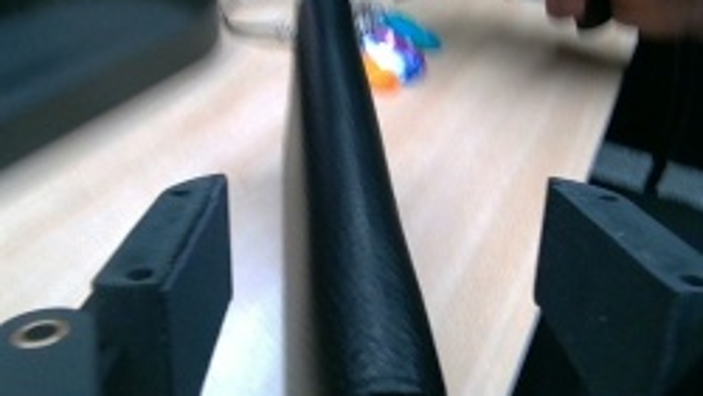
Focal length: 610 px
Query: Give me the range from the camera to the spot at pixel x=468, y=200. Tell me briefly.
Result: The spot at pixel x=468, y=200 has a depth from the camera of 29.4cm.
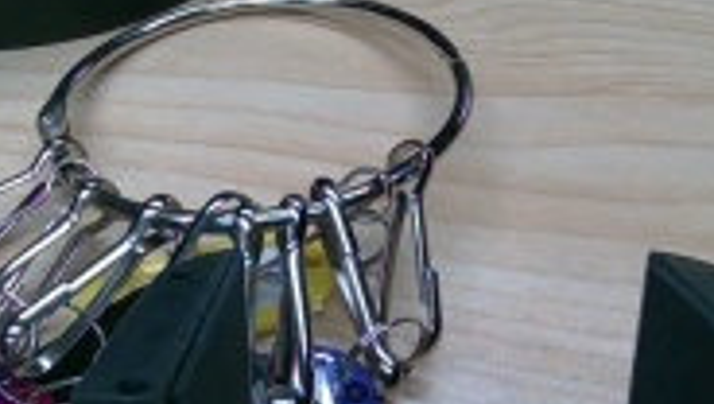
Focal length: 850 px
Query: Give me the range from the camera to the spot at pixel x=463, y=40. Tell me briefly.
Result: The spot at pixel x=463, y=40 has a depth from the camera of 20.4cm.
